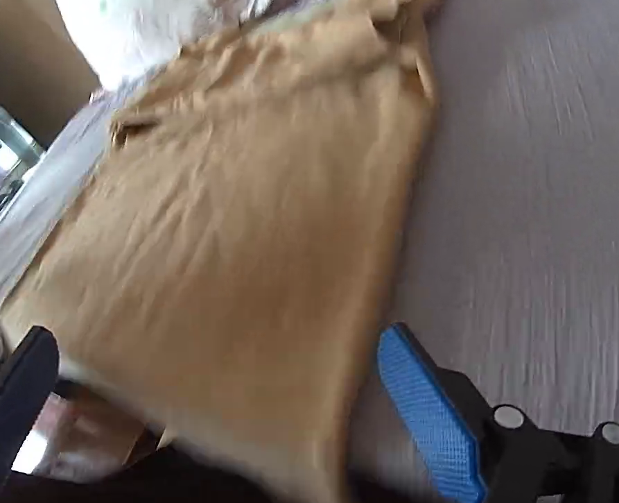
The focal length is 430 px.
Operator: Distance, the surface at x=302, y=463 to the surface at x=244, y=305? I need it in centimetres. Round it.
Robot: Roughly 9 centimetres.
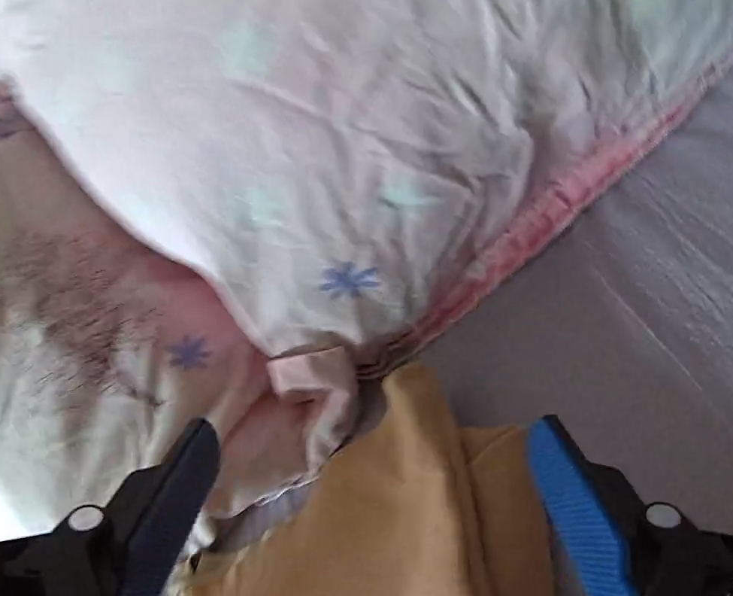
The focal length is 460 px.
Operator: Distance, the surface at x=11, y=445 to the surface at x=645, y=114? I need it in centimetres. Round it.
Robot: Roughly 44 centimetres.
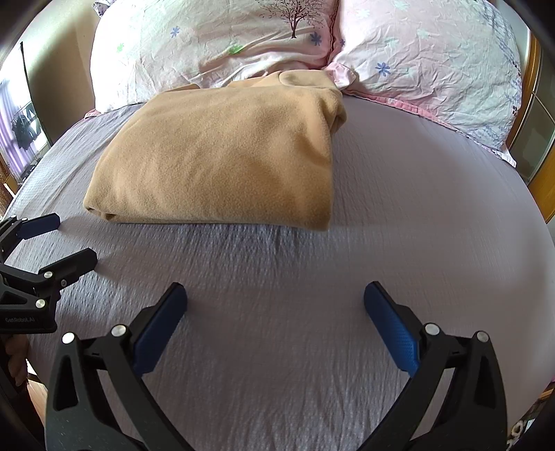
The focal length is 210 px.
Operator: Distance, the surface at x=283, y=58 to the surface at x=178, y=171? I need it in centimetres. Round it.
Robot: Roughly 28 centimetres.
